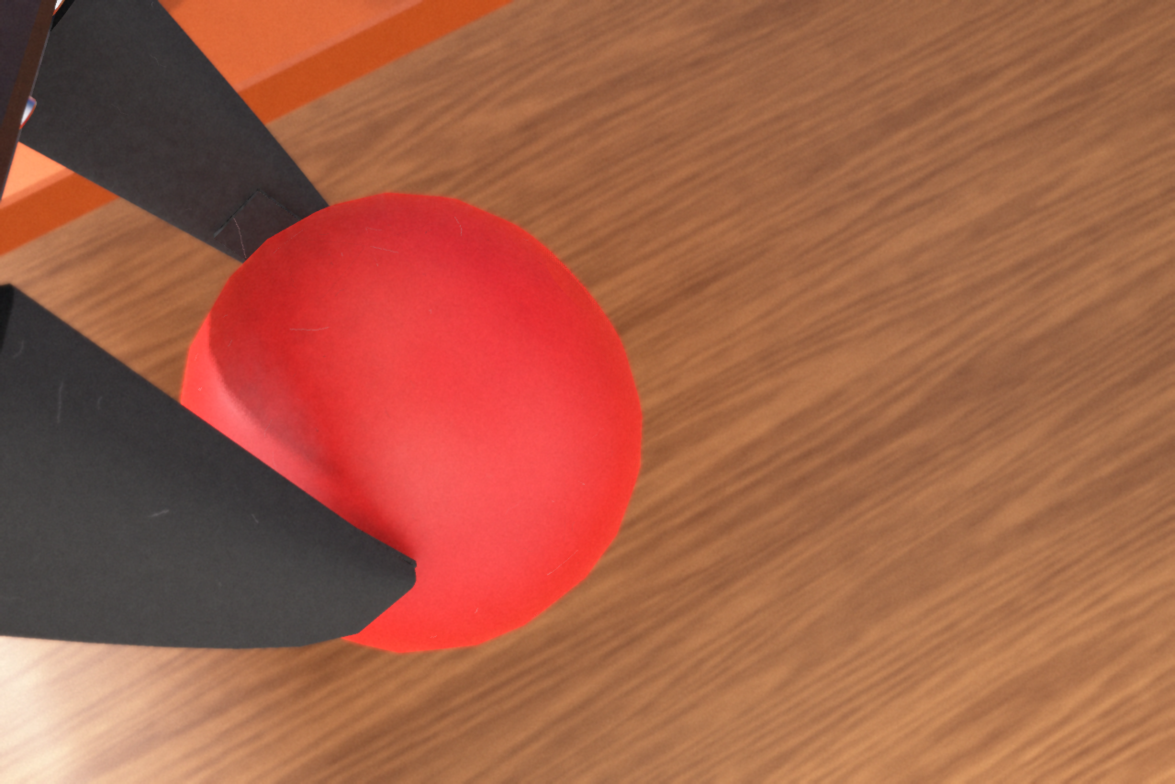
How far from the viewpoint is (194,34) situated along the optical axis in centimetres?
46.8

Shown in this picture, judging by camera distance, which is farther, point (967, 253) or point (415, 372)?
point (967, 253)

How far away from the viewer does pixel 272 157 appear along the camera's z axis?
0.21 meters

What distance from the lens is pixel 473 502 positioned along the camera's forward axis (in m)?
0.17

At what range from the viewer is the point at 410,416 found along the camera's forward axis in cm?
16.5

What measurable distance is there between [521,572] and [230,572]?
52 millimetres

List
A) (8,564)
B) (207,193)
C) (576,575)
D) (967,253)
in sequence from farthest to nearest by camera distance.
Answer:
(967,253) > (207,193) > (576,575) > (8,564)

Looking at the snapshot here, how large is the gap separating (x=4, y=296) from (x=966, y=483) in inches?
40.06

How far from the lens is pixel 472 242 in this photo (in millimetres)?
181

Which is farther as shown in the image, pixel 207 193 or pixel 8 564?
pixel 207 193

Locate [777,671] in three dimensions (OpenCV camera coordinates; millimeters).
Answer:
(156, 231, 1015)

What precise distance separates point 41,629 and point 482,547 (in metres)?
0.06

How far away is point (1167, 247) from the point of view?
3.698 feet

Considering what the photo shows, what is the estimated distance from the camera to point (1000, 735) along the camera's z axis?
3.258 ft

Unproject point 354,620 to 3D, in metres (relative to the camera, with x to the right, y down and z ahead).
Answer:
(-0.031, 0.030, 0.162)

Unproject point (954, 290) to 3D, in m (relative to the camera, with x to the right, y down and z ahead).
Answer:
(0.334, -0.092, 1.120)

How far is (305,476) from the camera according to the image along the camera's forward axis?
0.17m

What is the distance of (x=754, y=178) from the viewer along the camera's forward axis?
1.16 m

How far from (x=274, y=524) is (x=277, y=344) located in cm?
3.7

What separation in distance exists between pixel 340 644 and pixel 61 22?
89.5 centimetres

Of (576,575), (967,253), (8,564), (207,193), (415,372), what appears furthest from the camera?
(967,253)

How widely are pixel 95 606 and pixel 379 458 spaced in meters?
0.04

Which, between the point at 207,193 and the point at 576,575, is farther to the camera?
the point at 207,193
